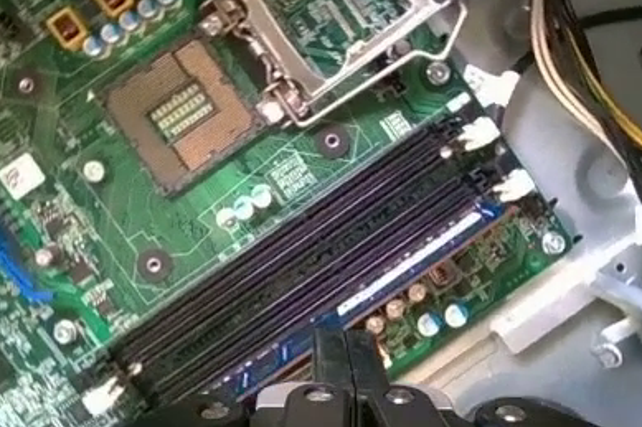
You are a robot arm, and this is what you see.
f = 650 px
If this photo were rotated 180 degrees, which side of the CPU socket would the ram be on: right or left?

left

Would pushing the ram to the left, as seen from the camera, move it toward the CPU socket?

yes

